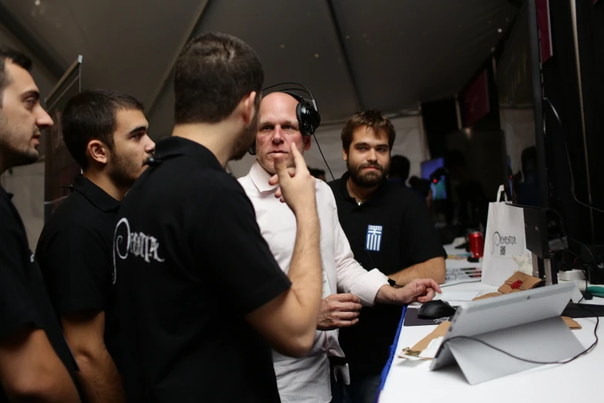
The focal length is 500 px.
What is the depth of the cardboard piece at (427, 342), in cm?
118.7
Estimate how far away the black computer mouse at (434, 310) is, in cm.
150.1
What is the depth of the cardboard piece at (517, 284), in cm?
168.1
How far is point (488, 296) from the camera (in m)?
1.698
